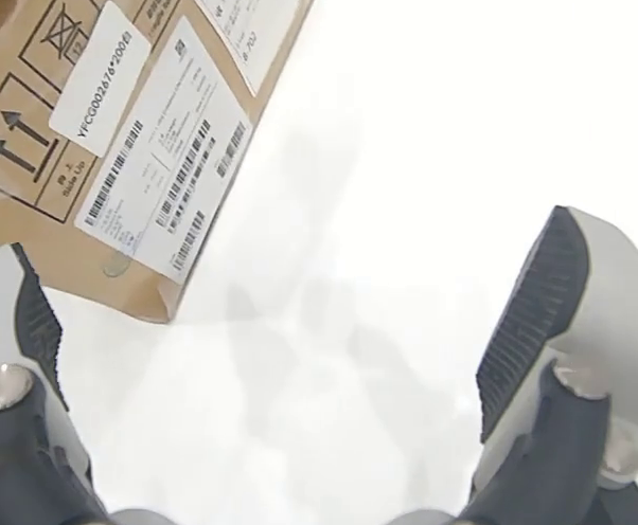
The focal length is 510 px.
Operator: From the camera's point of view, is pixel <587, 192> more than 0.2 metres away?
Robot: Yep
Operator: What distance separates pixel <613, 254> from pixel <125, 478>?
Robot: approx 0.258 metres
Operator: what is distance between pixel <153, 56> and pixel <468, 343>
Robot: About 0.188 metres apart.
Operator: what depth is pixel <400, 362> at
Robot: It's 0.250 metres away.
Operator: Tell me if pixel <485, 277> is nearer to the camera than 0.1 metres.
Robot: Nope
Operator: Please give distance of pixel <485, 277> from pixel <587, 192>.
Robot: It's about 0.065 metres.
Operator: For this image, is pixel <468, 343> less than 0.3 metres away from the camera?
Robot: Yep
